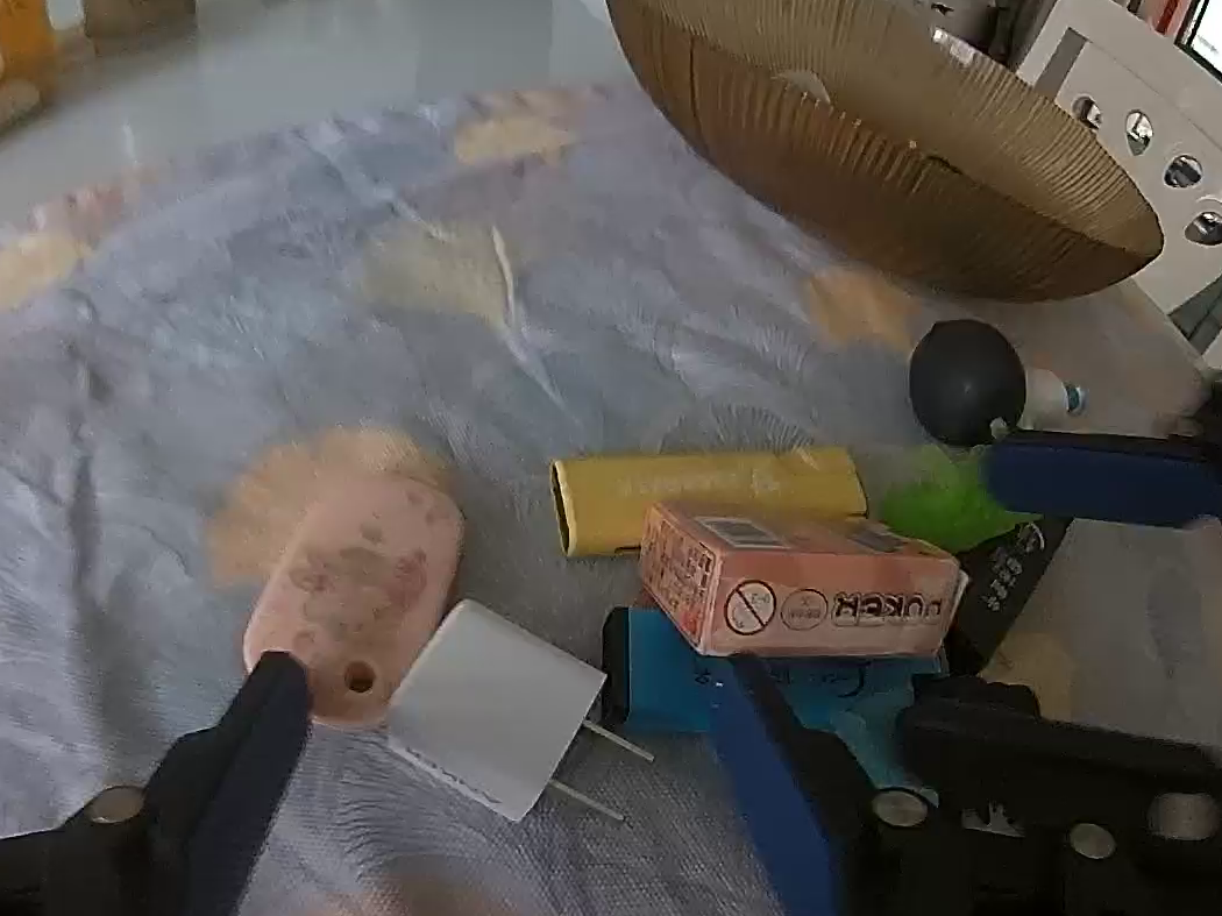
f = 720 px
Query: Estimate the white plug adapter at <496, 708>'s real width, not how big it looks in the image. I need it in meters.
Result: 0.028 m.
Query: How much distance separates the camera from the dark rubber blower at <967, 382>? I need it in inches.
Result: 6.8 in.
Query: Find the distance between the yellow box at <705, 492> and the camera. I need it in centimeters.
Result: 16.0 cm.
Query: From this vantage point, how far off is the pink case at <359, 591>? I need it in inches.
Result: 5.4 in.
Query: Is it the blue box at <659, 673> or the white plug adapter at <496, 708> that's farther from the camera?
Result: The blue box.
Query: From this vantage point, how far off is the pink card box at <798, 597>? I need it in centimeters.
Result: 11.4 cm.
